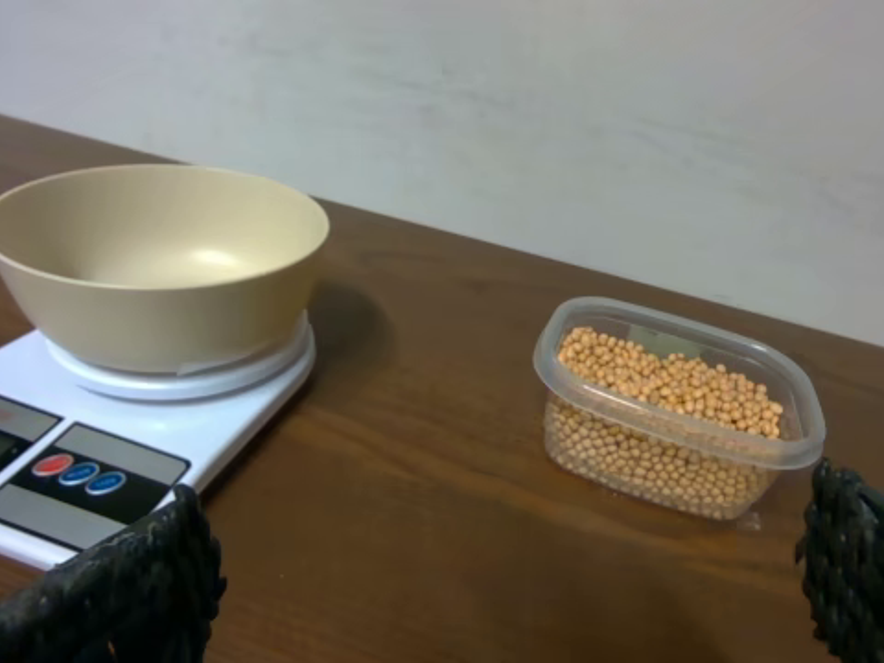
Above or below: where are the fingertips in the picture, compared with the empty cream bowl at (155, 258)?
The fingertips appear below the empty cream bowl at (155, 258) in the picture.
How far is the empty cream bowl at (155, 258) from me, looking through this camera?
The depth is 39.0 cm.
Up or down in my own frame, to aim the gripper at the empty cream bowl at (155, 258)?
In the gripper frame, the vertical direction toward the empty cream bowl at (155, 258) is down.
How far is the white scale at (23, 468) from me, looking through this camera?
The depth is 27.1 cm.
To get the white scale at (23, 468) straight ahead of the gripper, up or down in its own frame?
In the gripper's own frame, the vertical direction toward the white scale at (23, 468) is down.
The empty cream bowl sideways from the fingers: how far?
22.5 cm left to line up with the empty cream bowl.
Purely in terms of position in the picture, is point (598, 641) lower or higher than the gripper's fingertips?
Point (598, 641) is lower in the picture.
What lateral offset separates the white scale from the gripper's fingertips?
Roughly 21.7 cm left.
